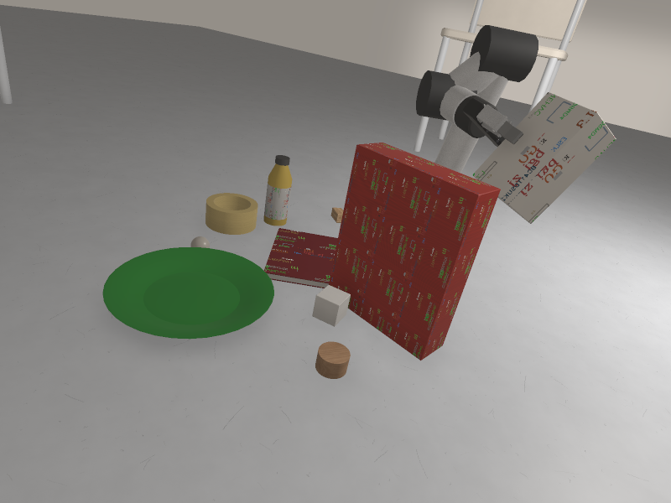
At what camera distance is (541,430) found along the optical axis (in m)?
0.571

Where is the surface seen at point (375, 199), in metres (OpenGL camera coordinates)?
(0.058, 0.076, -0.642)

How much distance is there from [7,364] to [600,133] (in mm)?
789

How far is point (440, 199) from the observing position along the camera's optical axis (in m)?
0.566

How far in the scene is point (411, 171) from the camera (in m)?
0.588

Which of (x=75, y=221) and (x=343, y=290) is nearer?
(x=343, y=290)

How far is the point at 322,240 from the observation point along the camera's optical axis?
91.6cm

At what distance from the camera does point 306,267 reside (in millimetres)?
805

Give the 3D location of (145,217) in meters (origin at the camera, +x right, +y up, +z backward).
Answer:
(-0.385, 0.069, -0.893)

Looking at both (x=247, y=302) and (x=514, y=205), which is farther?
(x=247, y=302)

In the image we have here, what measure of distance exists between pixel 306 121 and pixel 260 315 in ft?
4.846

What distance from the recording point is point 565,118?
588 millimetres

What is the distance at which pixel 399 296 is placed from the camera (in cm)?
65.0

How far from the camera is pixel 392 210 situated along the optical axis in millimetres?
625

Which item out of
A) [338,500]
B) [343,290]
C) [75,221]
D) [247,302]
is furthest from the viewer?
[75,221]

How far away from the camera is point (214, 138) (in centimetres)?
146.6

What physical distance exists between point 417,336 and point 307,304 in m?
0.188

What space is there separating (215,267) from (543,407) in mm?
550

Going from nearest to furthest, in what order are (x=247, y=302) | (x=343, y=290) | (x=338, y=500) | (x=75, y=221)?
(x=338, y=500), (x=247, y=302), (x=343, y=290), (x=75, y=221)

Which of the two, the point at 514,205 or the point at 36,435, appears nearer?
the point at 36,435

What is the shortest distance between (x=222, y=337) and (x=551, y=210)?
1200 mm

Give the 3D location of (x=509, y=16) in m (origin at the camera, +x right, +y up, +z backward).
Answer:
(0.727, 0.982, -1.837)

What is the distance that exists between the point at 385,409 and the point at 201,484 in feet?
0.763
